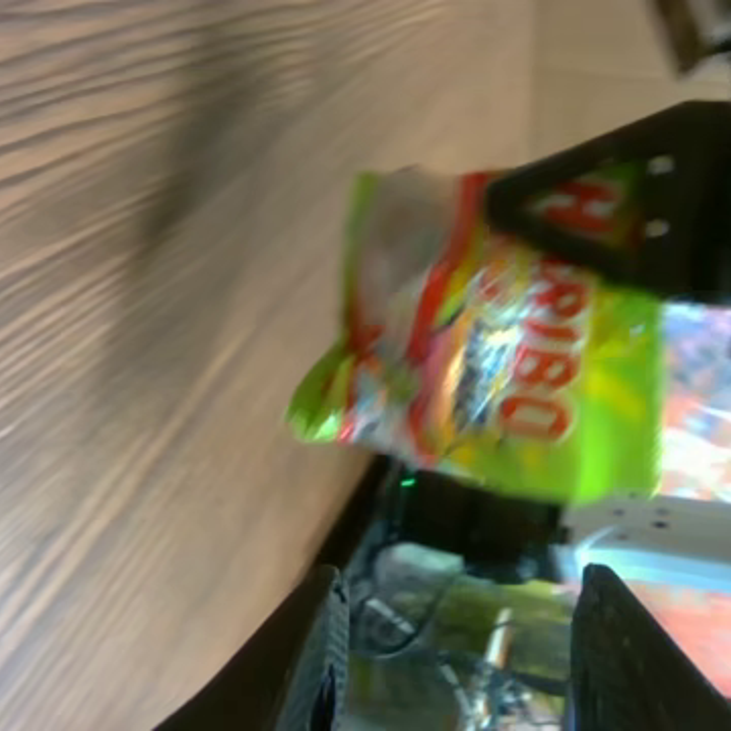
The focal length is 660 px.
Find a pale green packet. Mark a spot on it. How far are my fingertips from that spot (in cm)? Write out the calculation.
Where the fingertips would meet: pixel (446, 601), depth ≈ 9.5 cm
Pale green packet: pixel (488, 374), depth ≈ 23.5 cm
Forward = object depth − fingertip depth = 23.5 − 9.5 = 14.0 cm
Right of the fingertips ≈ 1.4 cm
Down from the fingertips ≈ -3.1 cm
Straight-line distance = √(forward² + right² + down²) = √(14.0² + 1.4² + (-3.1)²) = 14.4 cm
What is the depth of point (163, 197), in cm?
27.3
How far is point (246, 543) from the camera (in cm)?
38.5
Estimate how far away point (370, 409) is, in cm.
24.5
